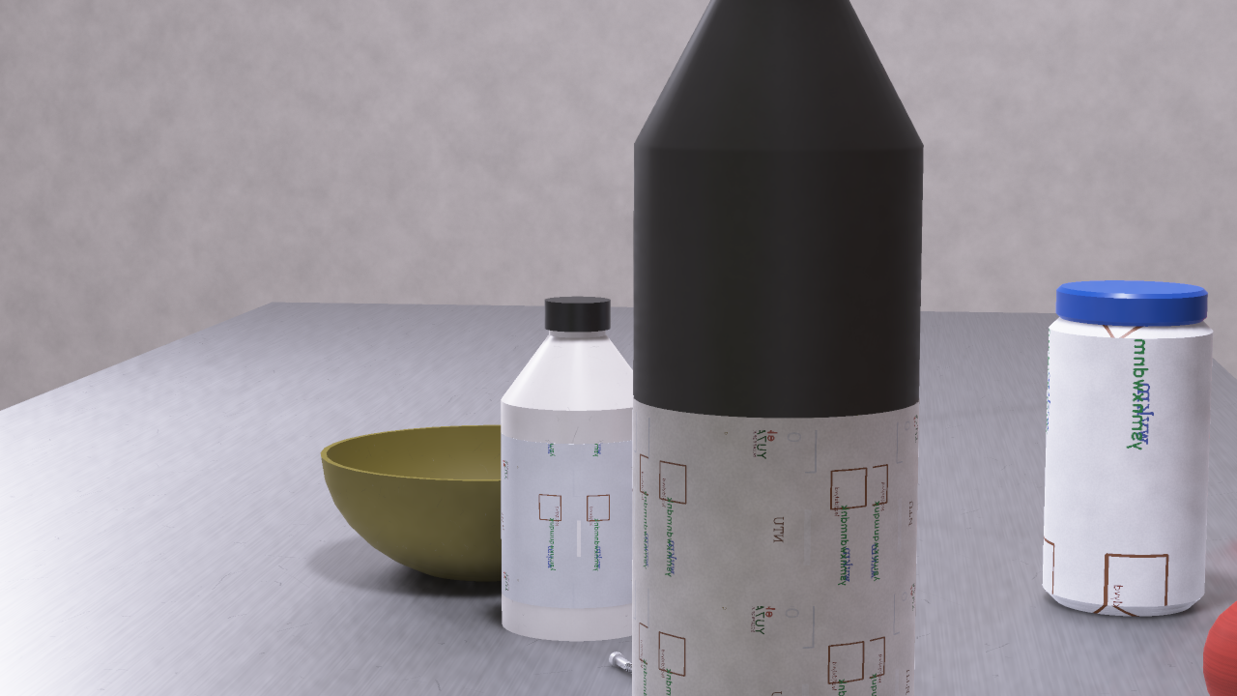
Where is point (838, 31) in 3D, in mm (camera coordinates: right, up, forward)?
(65, 93, 695)

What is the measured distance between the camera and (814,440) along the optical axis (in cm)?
68.7

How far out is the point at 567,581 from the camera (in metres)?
1.051

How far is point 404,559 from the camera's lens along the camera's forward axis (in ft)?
3.825

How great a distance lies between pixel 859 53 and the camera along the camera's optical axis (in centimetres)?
69.7

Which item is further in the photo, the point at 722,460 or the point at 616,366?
the point at 616,366

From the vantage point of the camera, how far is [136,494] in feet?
4.608

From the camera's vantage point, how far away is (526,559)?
105.8 cm

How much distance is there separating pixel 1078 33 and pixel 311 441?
2.015m

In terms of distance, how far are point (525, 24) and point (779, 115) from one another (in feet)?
9.824

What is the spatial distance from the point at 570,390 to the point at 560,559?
7.5cm

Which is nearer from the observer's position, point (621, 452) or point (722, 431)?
point (722, 431)

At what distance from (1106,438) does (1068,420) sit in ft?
0.070

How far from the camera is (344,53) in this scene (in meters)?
3.748

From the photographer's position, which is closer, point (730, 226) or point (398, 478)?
point (730, 226)

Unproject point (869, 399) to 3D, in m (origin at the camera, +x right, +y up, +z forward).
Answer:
(0.073, -0.015, 0.693)

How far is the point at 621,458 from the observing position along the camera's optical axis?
1051 millimetres

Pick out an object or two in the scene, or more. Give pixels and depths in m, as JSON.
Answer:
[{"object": "bottle", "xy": [568, 481], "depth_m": 1.046}]
